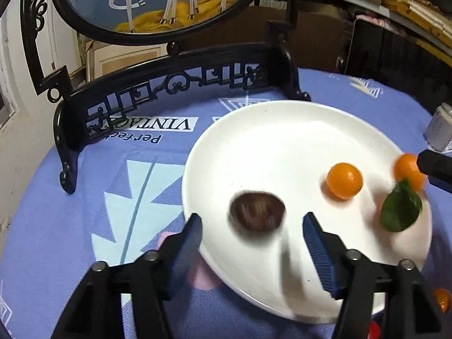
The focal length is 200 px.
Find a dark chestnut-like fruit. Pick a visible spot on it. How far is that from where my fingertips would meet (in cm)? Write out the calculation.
Where the fingertips would meet: at (253, 217), depth: about 13.1 cm
Dark chestnut-like fruit: at (259, 210), depth: about 14.4 cm
Ahead = object depth - fingertip depth = 14.4 - 13.1 = 1.3 cm
Right of the fingertips: about 0.4 cm
Down from the fingertips: about -0.1 cm
Straight-line distance = sqrt(ahead^2 + right^2 + down^2) = sqrt(1.3^2 + 0.4^2 + (-0.1)^2) = 1.4 cm
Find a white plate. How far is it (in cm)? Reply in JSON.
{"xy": [280, 148], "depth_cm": 22.8}
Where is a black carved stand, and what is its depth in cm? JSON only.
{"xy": [259, 64], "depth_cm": 30.1}
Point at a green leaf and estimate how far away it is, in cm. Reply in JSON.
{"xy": [401, 208], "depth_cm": 13.0}
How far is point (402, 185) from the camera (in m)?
0.133
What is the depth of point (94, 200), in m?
0.164
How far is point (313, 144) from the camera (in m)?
0.238
